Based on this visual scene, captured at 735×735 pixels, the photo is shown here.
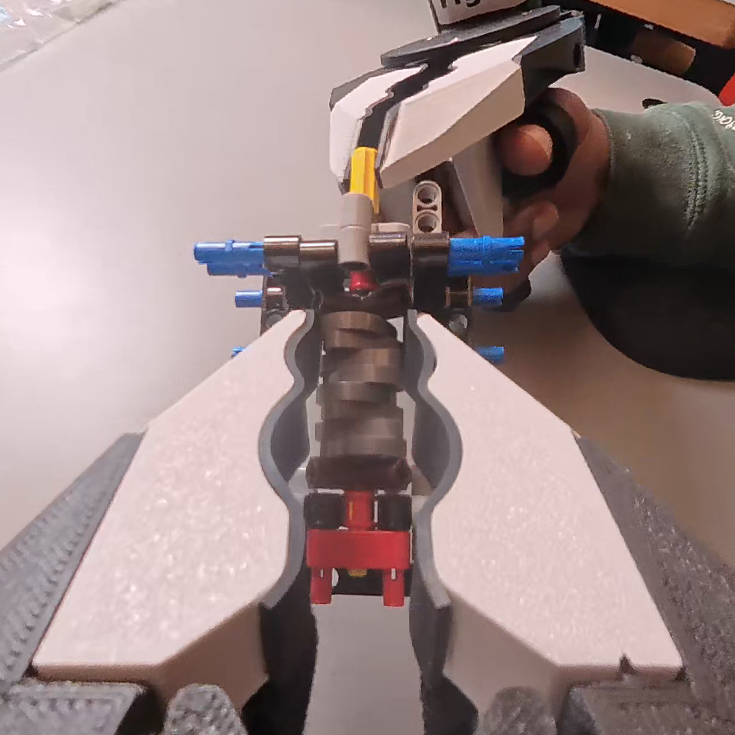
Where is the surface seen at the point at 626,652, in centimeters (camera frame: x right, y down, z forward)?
(2.7, 3.0, 6.5)

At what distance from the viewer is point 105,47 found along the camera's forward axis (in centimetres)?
38.3

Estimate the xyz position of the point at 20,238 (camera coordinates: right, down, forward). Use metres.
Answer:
(-0.156, -0.058, 0.279)

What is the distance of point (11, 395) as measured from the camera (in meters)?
0.233

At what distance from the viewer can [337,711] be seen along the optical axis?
7.71 inches

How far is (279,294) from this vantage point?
5.74 inches

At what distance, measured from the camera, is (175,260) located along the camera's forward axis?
29.4cm

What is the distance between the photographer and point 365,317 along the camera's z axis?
0.136m

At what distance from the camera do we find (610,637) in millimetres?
67

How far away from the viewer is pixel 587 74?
52.2 cm

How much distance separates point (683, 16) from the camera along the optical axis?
528mm
